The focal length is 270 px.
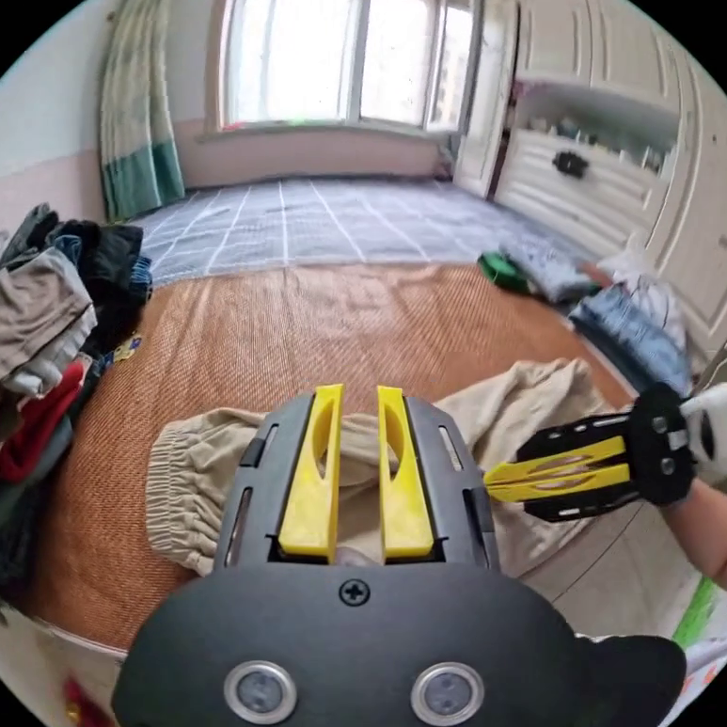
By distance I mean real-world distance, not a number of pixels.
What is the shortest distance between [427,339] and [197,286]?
944 millimetres

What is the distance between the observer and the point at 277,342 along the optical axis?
77.8 cm

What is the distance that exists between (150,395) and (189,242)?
130.2 cm

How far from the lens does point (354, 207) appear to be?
2.074m

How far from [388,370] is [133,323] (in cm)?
96.6

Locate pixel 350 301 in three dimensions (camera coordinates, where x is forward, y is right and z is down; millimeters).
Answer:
(973, -48, -231)

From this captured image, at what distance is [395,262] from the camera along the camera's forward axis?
1272 mm

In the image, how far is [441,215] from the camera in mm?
2141

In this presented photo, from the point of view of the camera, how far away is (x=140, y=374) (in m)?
0.608

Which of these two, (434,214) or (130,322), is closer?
(130,322)

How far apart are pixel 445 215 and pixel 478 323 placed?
1.725 metres

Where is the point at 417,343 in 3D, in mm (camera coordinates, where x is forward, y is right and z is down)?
(836, 171, -64)

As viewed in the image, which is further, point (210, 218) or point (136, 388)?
point (210, 218)

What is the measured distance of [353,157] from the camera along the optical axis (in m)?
3.074

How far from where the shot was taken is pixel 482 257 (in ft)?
4.183

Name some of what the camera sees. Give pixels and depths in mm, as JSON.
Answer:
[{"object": "woven mat", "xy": [279, 335], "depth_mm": 803}]

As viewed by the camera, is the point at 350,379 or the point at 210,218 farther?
the point at 210,218

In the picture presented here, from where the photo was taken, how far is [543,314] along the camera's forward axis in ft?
3.543
